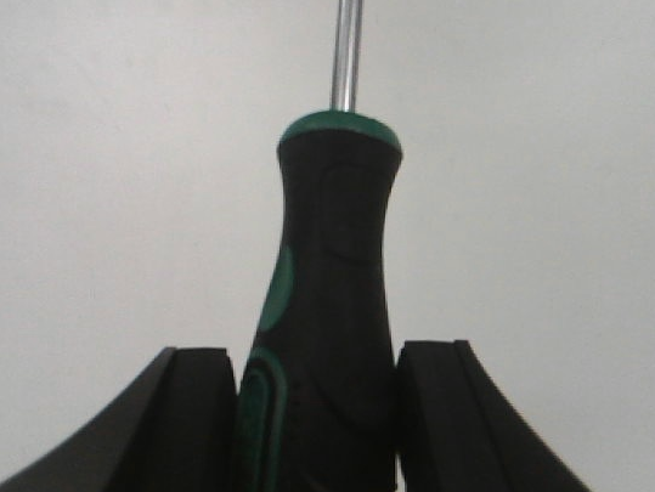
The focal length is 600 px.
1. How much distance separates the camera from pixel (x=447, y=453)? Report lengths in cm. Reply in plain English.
Seen from the camera, pixel (x=447, y=453) lies at a depth of 8.2 centimetres.
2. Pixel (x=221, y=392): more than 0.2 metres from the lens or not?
no
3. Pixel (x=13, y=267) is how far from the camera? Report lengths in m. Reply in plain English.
Pixel (x=13, y=267) lies at roughly 0.259 metres from the camera.
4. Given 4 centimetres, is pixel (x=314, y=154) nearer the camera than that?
no
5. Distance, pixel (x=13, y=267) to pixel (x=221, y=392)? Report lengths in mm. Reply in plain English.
The real-world distance between pixel (x=13, y=267) and pixel (x=221, y=392) is approximately 203 millimetres.
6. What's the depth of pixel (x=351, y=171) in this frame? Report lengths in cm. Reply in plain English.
The distance from the camera to pixel (x=351, y=171) is 10.8 centimetres.
